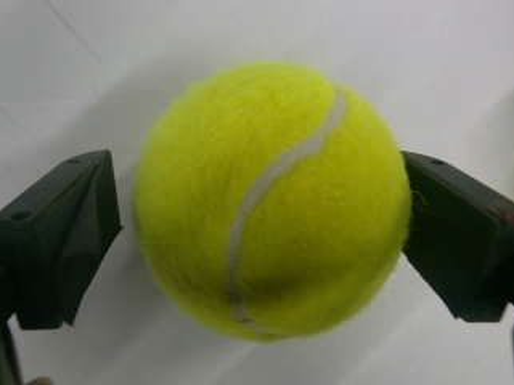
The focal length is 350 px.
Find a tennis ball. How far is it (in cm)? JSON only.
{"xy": [272, 194], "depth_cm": 6.0}
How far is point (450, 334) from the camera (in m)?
0.161
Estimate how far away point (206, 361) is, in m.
0.134
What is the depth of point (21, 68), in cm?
9.9
